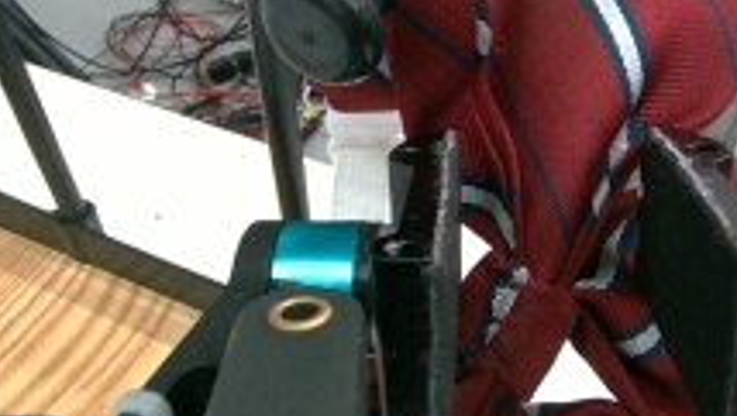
**Who's closer to the camera, the spot at (98, 135) or the spot at (652, 139)? Answer in a sentence.**
In this photo, of the spot at (98, 135) and the spot at (652, 139), the one closer to the camera is the spot at (652, 139).

**Depth estimate for the spot at (87, 235), please. (in cm) Answer in a sentence.**
Looking through the camera, the spot at (87, 235) is about 26.8 cm away.

**Quick check: how far is the spot at (87, 235) from the spot at (583, 111) in cm? Answer in a sentence.**
Measured in 3D, the distance from the spot at (87, 235) to the spot at (583, 111) is 21.0 cm.

**What distance separates the spot at (215, 60) from the spot at (291, 73) in cm? Answer in a sentence.**
From the spot at (215, 60) to the spot at (291, 73) it is 134.1 cm.

**Less than 5 cm from the camera: is that where the spot at (583, 111) is? (yes/no)**
No

**dist the spot at (652, 139) to the spot at (105, 238) in cm? Answer in a sentence.**
A string stretched from the spot at (652, 139) to the spot at (105, 238) would measure 21.1 cm.

**Which one's further back, the spot at (215, 60) or the spot at (291, 73)? Answer in a sentence.**
From the camera's viewpoint, the farther of the spot at (215, 60) and the spot at (291, 73) is the spot at (215, 60).

